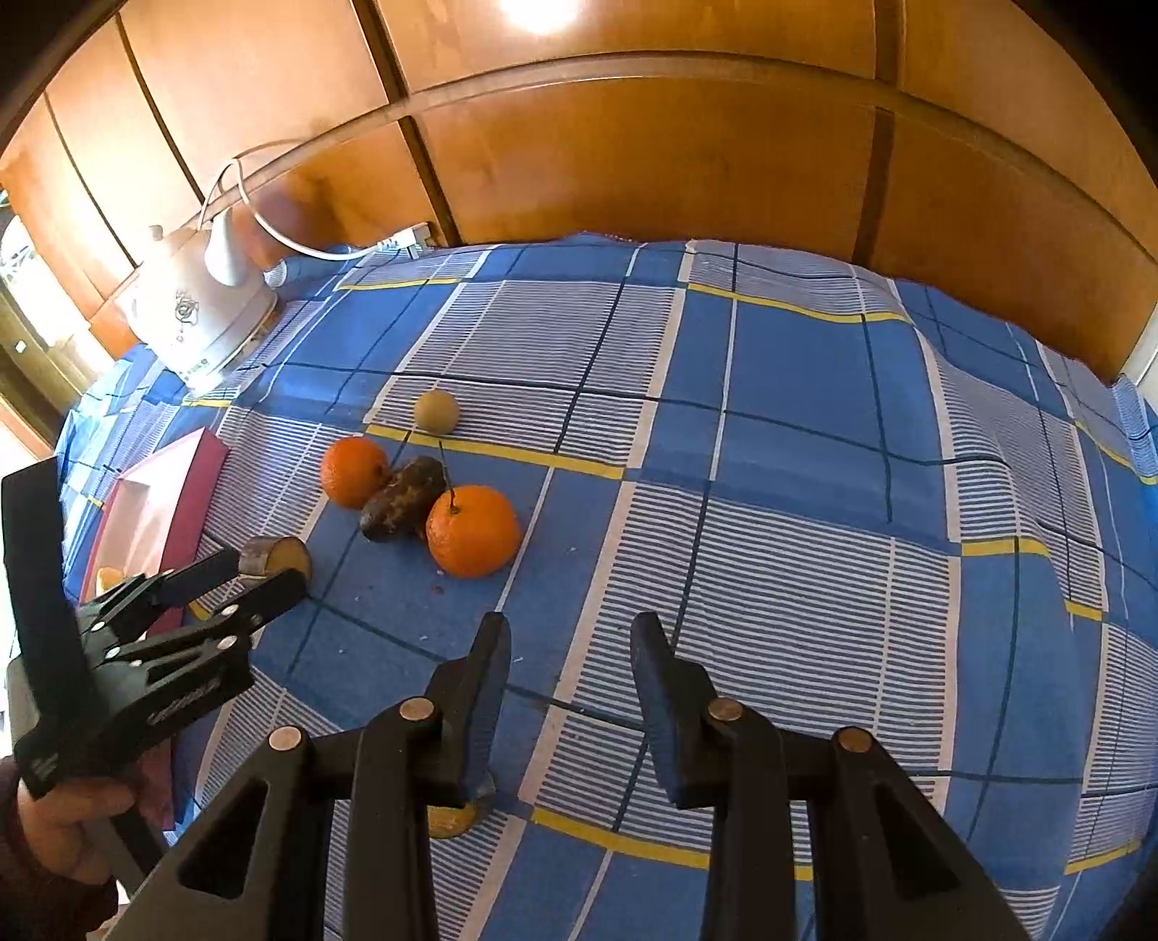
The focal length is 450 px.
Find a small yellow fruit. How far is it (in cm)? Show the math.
Position in the image: (436, 410)
Edge pixels: (428, 432), (444, 391)
Size in the image = √((444 − 428)² + (432 − 391)²) = 44 px
True size ≈ 2.5 cm
Distance from the camera = focal length × true size / size in the image = 450 × 2.5 / 44 = 25.6 cm
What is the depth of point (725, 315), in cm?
25.4
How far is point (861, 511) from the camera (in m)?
0.179
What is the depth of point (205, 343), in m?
0.310
